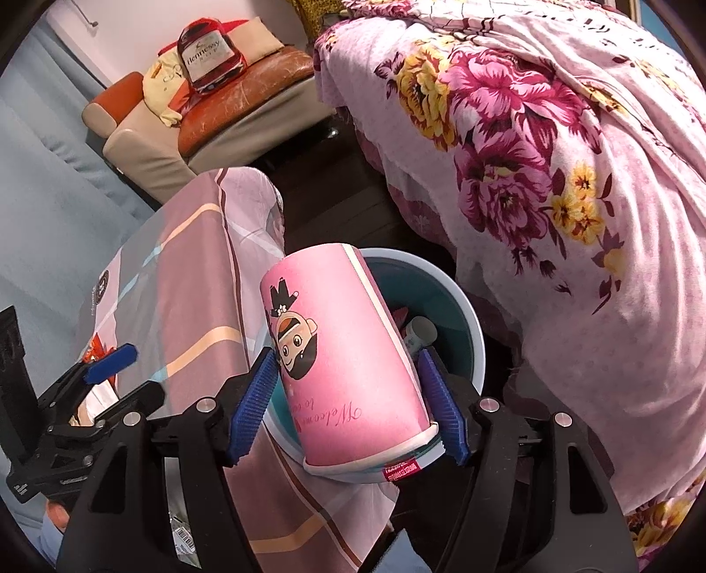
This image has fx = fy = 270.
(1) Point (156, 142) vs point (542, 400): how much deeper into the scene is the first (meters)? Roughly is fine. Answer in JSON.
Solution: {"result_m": 0.50}
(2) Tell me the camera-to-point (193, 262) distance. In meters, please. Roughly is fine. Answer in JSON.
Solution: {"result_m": 0.30}
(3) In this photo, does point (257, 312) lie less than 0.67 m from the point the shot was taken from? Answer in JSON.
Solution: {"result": true}
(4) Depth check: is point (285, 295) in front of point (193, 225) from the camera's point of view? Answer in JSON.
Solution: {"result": true}
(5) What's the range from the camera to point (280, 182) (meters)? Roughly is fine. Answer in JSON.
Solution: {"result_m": 1.13}
